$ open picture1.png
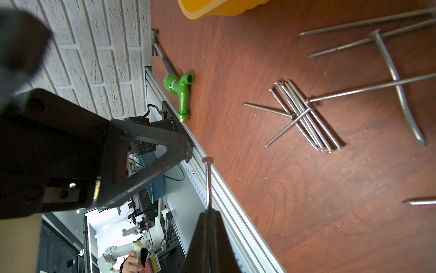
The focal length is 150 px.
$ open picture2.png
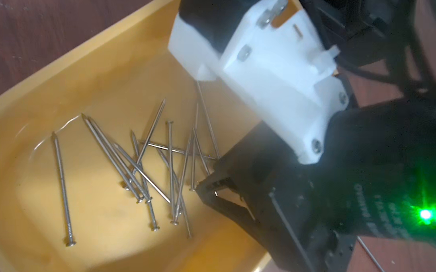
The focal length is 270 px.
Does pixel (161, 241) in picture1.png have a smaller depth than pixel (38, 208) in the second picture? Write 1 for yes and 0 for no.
0

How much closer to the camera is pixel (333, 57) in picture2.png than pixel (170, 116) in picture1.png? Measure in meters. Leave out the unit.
0.298

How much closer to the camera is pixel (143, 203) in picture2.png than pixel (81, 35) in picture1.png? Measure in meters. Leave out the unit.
0.249

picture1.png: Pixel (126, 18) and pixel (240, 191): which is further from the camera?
pixel (126, 18)

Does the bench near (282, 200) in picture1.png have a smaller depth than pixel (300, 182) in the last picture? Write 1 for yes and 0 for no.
0

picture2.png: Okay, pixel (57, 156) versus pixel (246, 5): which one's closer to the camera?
pixel (246, 5)

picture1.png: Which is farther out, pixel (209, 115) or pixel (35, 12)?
pixel (35, 12)

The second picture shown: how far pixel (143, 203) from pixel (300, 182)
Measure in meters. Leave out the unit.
0.125

